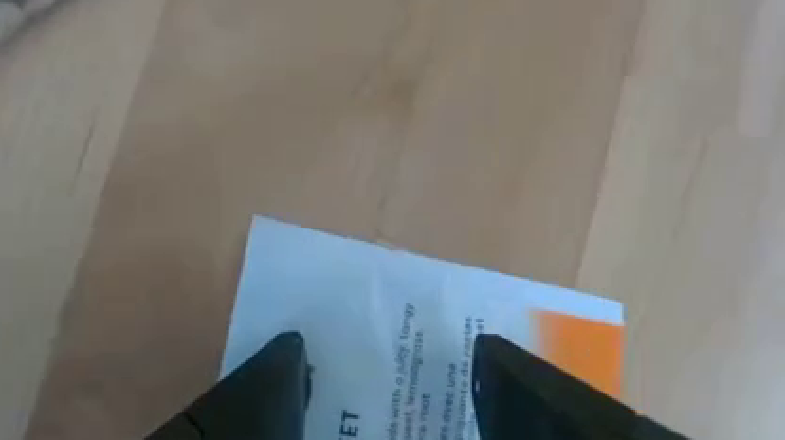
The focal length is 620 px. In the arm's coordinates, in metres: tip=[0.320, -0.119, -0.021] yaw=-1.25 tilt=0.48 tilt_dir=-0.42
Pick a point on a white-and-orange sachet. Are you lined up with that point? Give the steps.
White-and-orange sachet: at (421, 389)
Going straight down, the gripper lands at: (376, 370)
Error right in the picture ≈ 0.006 m
Error up in the picture ≈ -0.003 m
Picture right, in the arm's axes = (cos(yaw), sin(yaw)) = (cos(-1.25), sin(-1.25)) = (0.315, -0.949)
Picture up, in the arm's axes = (-sin(yaw), cos(yaw)) = (0.949, 0.315)
Move = error right × picture right + error up × picture up = 0.006 × (0.315, -0.949) + (-0.003) × (0.949, 0.315) = (-0.001, -0.007) m
Goal = tip + move = (0.320, -0.119) + (-0.001, -0.007) = (0.319, -0.126) m
Length of the move = √((-0.001)² + (-0.007)²) = 0.007 m
Lined up (within 0.02 m)? 0.007 < 0.02, so yes
